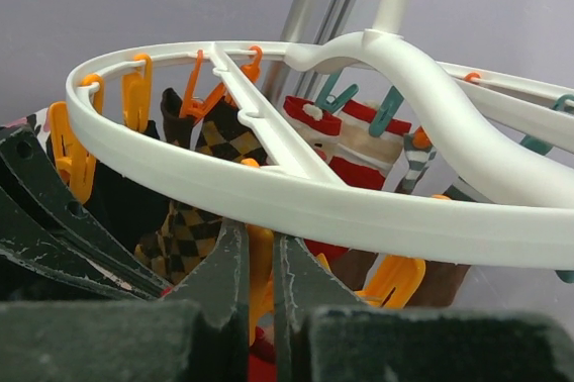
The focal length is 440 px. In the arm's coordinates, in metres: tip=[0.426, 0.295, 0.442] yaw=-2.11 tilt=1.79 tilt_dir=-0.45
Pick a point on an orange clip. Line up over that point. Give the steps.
Orange clip: pixel (74, 161)
Going straight down, the gripper lands at: (265, 222)
Error right in the picture ≈ -0.087 m
Error up in the picture ≈ 0.085 m
Picture right, in the arm's axes = (cos(yaw), sin(yaw)) = (cos(-2.11), sin(-2.11)) = (-0.513, -0.858)
Picture up, in the arm's axes = (-sin(yaw), cos(yaw)) = (0.858, -0.513)
Move = error right × picture right + error up × picture up = -0.087 × (-0.513, -0.858) + 0.085 × (0.858, -0.513) = (0.118, 0.031) m
Target = tip + move = (0.426, 0.295) + (0.118, 0.031) = (0.544, 0.326) m
Distance to move = √(0.118² + 0.031²) = 0.122 m
Lined up before moving (within 0.02 m)? 0.122 ≥ 0.02, so no
